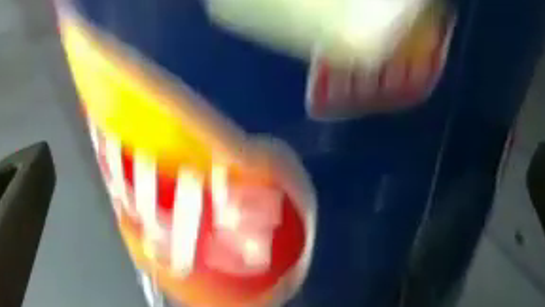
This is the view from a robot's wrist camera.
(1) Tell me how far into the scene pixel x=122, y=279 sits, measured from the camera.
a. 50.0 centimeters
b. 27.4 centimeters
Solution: b. 27.4 centimeters
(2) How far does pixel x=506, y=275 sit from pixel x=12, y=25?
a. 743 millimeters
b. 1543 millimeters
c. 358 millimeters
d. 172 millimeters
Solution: c. 358 millimeters
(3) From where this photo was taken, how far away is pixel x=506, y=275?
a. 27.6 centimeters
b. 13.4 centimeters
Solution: a. 27.6 centimeters
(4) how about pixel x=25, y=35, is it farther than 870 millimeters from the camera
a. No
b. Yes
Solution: a. No
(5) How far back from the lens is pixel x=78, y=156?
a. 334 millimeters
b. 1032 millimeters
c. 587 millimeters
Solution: a. 334 millimeters
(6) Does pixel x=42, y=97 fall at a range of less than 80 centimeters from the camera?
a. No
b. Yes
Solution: b. Yes
